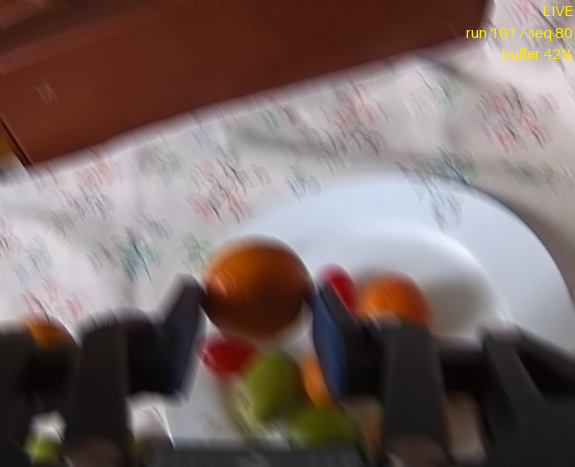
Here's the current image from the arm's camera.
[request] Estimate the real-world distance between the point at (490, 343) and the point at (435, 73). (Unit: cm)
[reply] about 31.0 centimeters
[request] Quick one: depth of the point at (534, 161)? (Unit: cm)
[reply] about 31.1 centimeters
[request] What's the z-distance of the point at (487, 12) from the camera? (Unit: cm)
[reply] about 35.2 centimeters
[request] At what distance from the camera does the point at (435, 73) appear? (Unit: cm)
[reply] about 36.2 centimeters
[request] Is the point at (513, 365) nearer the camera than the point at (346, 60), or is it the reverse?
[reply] the point at (513, 365)
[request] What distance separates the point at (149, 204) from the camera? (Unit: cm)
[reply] about 37.7 centimeters
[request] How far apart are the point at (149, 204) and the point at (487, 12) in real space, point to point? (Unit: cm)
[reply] about 27.9 centimeters
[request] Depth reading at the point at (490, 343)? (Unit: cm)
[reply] about 8.8 centimeters
